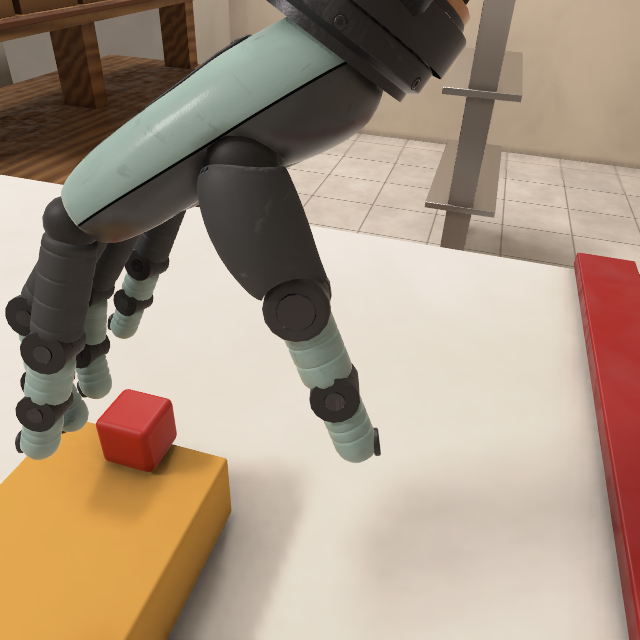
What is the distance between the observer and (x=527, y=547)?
1.125 feet

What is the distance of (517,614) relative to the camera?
309 mm

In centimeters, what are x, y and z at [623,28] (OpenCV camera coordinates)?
(155.4, -149.3, 291.1)

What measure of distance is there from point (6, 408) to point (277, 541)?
232 mm

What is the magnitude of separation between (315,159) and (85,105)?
151.4 cm

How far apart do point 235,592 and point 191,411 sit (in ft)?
0.485

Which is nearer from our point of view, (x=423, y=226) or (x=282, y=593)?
(x=282, y=593)

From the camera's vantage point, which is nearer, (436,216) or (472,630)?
(472,630)

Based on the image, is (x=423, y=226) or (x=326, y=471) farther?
(x=423, y=226)

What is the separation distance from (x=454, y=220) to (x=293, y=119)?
176.2 cm

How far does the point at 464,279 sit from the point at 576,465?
251 millimetres

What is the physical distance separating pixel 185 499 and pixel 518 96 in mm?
1590

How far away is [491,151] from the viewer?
225.6 cm

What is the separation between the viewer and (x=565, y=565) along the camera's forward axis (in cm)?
33.4

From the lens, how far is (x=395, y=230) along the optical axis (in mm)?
2482

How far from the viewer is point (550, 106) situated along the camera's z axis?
320.3cm

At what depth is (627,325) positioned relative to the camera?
0.512 metres

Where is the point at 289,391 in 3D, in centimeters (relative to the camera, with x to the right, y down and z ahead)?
(-2.4, 5.6, 44.8)

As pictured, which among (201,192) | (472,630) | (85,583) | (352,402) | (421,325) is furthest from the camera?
(421,325)

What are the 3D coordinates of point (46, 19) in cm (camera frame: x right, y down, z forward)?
(-57.5, -63.2, 119.5)

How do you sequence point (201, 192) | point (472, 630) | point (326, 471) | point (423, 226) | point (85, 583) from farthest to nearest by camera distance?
1. point (423, 226)
2. point (326, 471)
3. point (472, 630)
4. point (85, 583)
5. point (201, 192)

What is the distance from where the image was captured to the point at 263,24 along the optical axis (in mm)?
3401

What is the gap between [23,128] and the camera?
5.511ft
